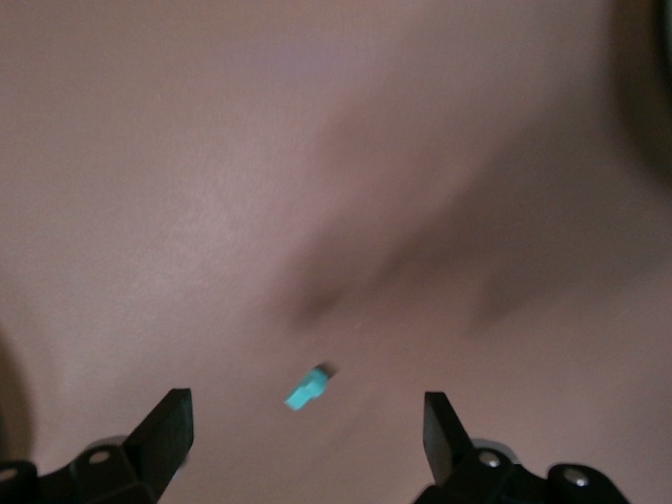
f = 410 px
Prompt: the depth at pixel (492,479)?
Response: Looks like 9.8 cm.

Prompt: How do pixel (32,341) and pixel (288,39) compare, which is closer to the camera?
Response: Going with pixel (288,39).

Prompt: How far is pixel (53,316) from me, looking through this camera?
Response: It's 22.3 cm away.

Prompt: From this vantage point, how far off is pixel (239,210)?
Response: Pixel (239,210) sits about 20.3 cm away.

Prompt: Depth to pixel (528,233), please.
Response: 19.6 cm or so.

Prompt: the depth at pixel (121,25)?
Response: 18.7 cm.

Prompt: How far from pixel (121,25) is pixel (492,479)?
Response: Estimated: 23.0 cm.

